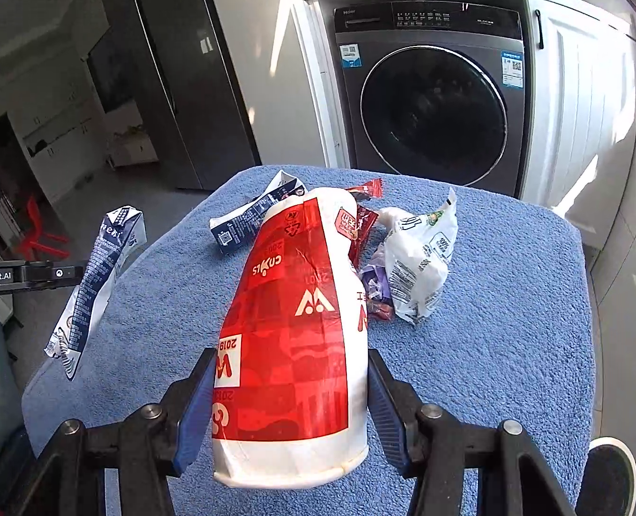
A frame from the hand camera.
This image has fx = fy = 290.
The camera sees point (x=452, y=439) at a depth of 6.1cm.
In this image, the depth of point (x=86, y=423) is roughly 18.8cm.
From the lens, the grey fridge @ (x=182, y=69) is about 108.4cm away.
The direct distance between the grey fridge @ (x=182, y=69) and point (x=185, y=291) works out to 132.2cm.
The z-distance from the camera to point (x=478, y=142) is 75.6cm.
The z-distance from the camera to point (x=257, y=32) is 78.4cm.
Point (x=170, y=343) lies at roughly 26.3cm from the camera.
